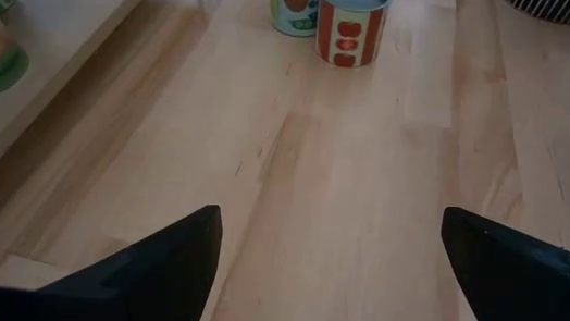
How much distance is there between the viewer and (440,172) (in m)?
0.265

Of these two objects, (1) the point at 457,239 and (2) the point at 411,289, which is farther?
(2) the point at 411,289

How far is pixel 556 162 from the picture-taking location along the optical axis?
270 mm

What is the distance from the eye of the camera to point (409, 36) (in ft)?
1.204

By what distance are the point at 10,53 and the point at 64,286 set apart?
0.874 ft

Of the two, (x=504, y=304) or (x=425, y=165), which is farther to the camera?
(x=425, y=165)

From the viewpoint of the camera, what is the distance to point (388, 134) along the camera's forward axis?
287 mm

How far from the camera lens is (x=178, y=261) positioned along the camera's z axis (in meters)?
0.078

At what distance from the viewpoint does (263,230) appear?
0.238 metres

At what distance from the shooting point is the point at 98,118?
29.7 centimetres

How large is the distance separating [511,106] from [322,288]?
0.243 metres

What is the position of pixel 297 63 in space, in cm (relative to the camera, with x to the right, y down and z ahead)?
(1.3, -9.3, 33.9)

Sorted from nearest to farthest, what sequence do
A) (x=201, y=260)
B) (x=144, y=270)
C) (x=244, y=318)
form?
(x=144, y=270), (x=201, y=260), (x=244, y=318)

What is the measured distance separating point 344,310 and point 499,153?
0.598 feet

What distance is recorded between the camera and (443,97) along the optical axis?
1.029ft

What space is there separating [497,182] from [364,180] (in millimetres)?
104

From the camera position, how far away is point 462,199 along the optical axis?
0.822 ft

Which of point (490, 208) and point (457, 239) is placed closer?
point (457, 239)

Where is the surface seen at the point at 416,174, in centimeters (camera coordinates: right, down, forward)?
(10.1, 1.1, 26.4)

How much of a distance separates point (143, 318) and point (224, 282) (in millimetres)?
160

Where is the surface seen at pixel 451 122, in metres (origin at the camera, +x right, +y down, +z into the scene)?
(0.145, -0.033, 0.295)

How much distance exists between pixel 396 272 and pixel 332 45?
20.9 cm

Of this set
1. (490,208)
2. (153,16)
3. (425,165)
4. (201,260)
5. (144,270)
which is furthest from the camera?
(153,16)
